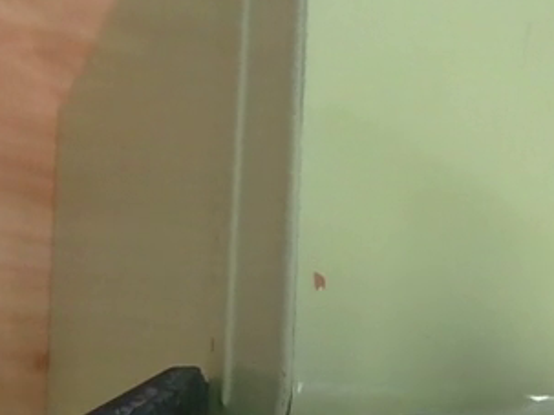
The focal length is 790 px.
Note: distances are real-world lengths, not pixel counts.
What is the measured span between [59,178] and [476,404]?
20.5cm

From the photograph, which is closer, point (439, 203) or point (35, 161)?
point (439, 203)

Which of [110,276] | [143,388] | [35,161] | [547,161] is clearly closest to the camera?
[143,388]

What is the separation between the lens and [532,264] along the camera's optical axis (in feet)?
0.496

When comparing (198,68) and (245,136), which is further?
(198,68)

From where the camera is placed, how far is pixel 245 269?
0.460 feet

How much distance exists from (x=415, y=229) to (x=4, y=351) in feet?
0.626

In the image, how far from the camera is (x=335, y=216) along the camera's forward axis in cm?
13.6

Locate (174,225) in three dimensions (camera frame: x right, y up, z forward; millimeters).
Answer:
(-21, -4, 177)

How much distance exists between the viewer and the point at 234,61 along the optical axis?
155 millimetres

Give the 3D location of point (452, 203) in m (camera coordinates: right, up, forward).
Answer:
(0.033, 0.001, 0.146)

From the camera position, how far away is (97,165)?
0.253 metres

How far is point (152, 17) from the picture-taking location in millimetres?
215

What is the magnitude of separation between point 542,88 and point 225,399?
3.54 inches

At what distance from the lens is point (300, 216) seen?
13.3cm

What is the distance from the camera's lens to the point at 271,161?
0.140 m

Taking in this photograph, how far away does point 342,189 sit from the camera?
13.8 centimetres

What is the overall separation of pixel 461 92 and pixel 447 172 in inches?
0.67

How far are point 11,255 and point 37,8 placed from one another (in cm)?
10.3

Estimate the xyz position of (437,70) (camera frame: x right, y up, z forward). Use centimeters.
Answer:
(3.1, 2.6, 15.1)

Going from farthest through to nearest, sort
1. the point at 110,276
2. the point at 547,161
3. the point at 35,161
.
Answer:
the point at 35,161 > the point at 110,276 > the point at 547,161

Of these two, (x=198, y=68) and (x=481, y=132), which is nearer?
(x=481, y=132)

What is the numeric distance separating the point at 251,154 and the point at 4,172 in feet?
0.622
